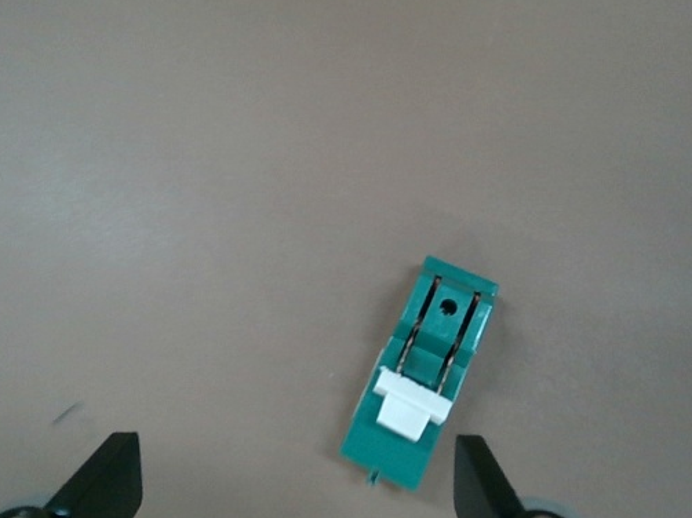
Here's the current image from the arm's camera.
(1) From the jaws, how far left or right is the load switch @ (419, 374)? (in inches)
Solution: 2.2 in right.
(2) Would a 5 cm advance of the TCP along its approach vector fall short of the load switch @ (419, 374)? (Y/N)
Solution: Y.
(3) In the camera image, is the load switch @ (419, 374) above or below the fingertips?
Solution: Above.
